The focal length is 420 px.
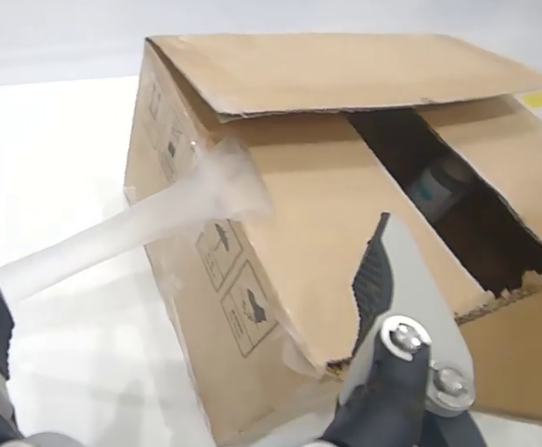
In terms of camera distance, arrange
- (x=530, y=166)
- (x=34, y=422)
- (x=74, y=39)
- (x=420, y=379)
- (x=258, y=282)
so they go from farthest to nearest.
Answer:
(x=74, y=39)
(x=530, y=166)
(x=34, y=422)
(x=258, y=282)
(x=420, y=379)

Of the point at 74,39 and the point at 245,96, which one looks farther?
the point at 74,39

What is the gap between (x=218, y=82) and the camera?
0.23m

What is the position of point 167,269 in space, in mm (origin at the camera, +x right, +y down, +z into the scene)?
(-76, 35, 310)

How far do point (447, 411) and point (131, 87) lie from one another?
47.8 cm

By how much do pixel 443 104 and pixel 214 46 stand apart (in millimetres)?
187

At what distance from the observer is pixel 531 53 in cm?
266.0

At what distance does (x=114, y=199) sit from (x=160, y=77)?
160 millimetres

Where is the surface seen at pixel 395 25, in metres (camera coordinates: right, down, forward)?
(0.640, -1.031, 2.301)

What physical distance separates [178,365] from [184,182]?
165 millimetres

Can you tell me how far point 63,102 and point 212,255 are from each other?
31.6 centimetres

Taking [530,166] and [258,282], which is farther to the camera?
[530,166]

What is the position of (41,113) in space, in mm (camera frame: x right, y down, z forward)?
(-245, -120, 409)

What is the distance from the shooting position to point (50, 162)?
0.38 meters

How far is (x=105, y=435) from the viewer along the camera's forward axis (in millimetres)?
267

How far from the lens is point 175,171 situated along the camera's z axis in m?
0.26

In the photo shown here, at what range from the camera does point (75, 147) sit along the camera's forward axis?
398 millimetres

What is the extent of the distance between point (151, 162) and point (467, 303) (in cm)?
20.9

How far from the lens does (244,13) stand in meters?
1.96

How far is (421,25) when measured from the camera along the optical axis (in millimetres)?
2411

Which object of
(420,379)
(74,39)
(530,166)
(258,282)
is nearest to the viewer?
(420,379)

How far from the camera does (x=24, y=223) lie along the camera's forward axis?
0.33 meters

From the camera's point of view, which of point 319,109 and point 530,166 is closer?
point 319,109
